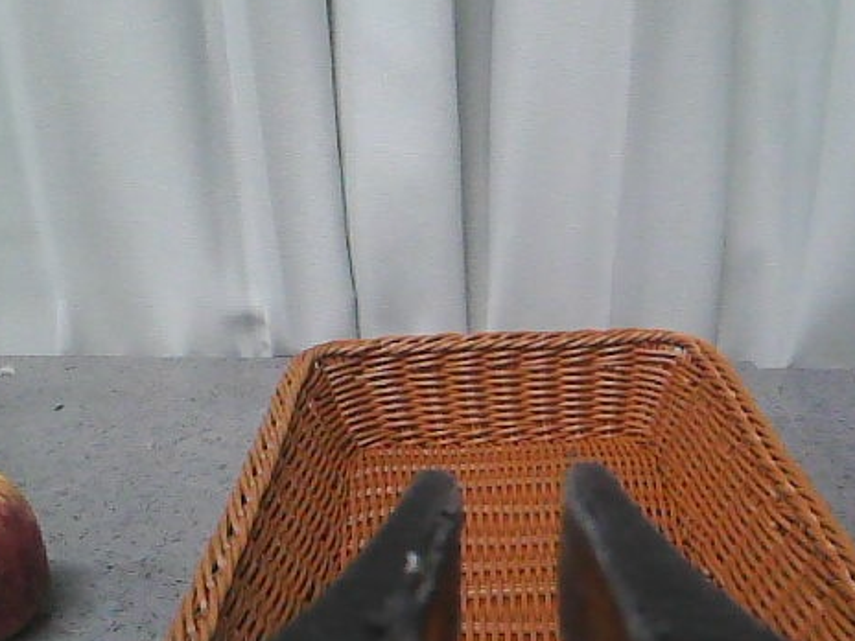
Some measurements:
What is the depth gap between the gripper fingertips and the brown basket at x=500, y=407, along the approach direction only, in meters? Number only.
0.380
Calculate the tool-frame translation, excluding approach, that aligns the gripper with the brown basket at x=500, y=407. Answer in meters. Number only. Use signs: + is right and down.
[0.001, 0.164]
